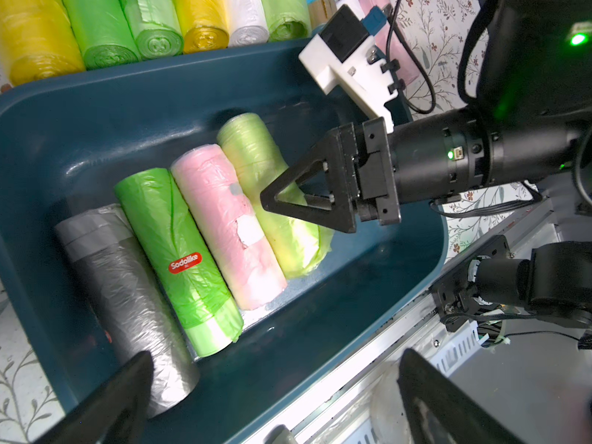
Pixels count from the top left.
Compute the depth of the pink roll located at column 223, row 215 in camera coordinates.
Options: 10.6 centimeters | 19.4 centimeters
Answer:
19.4 centimeters
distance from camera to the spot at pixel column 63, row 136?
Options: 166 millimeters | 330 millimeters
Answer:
166 millimeters
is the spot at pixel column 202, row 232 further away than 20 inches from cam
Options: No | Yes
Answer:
No
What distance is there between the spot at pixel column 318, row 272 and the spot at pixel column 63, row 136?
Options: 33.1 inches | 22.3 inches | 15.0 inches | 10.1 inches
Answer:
10.1 inches
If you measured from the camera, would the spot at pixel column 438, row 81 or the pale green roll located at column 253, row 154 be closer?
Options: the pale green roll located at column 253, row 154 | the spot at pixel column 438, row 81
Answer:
the pale green roll located at column 253, row 154
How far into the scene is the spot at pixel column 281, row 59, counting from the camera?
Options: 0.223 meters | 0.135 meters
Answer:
0.223 meters
